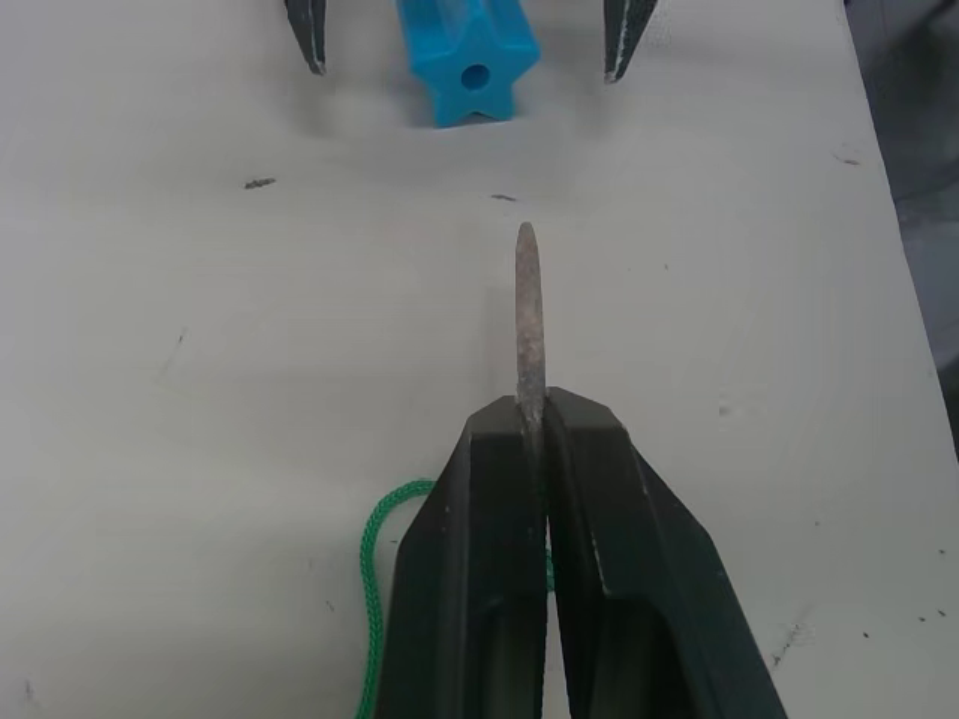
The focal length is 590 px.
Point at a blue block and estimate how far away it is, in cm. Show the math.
Location: (471, 48)
Edges: (409, 64), (538, 51)
Size in the image = sqrt((538 - 409)^2 + (64 - 51)^2) = 130 px
True size ≈ 3.1 cm
Distance = focal length * true size / size in the image = 590 * 3.1 / 130 = 14.1 cm
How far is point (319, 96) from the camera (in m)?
0.166
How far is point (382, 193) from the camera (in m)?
0.151
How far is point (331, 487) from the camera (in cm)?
11.6
